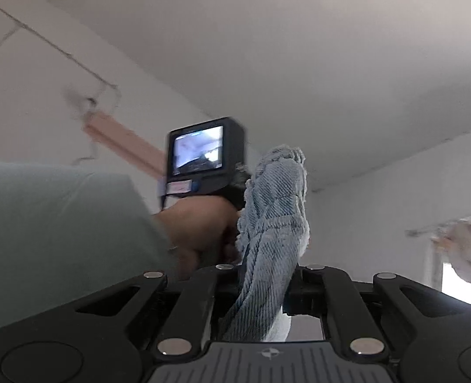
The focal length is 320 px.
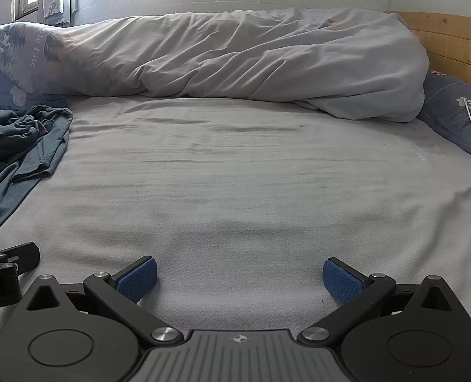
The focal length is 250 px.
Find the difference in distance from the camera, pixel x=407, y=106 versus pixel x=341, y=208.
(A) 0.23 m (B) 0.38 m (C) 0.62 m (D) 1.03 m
A
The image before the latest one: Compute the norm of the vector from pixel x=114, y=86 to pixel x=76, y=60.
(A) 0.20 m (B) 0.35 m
B
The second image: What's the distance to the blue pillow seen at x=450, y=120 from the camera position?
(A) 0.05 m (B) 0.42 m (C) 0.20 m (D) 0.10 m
B
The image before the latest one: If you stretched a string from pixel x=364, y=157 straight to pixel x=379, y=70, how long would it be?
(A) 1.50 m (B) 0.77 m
B
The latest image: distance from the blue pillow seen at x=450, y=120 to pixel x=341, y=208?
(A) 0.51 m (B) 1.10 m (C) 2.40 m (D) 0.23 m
A
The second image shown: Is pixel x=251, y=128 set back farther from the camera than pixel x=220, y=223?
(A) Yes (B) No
A
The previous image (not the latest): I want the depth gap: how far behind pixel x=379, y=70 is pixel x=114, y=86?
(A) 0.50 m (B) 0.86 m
A
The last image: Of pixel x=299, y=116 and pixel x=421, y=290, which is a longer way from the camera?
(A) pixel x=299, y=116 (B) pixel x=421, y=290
A
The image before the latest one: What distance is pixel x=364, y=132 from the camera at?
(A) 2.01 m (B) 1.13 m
A
